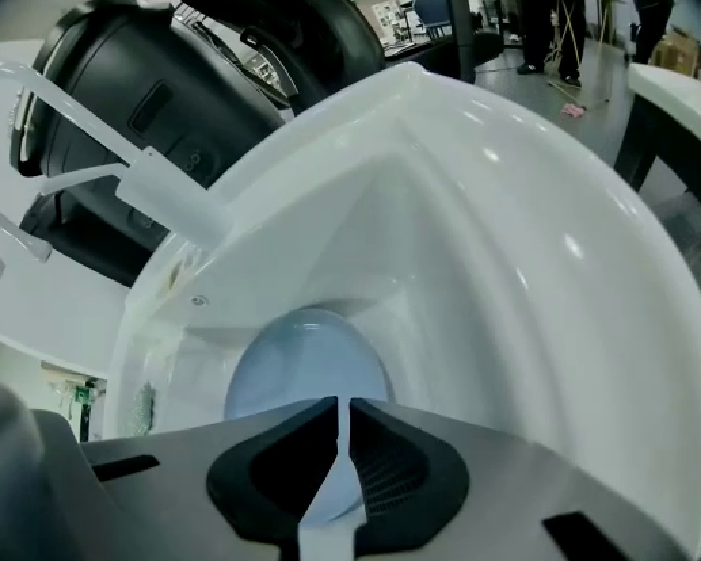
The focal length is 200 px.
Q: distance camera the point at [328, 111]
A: I'd estimate 17 centimeters.
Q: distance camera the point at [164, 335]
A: I'd estimate 30 centimeters.
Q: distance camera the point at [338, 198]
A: I'd estimate 15 centimeters.
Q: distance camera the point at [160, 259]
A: I'd estimate 28 centimeters.
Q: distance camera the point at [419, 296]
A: I'd estimate 20 centimeters.
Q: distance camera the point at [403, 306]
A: I'd estimate 22 centimeters.
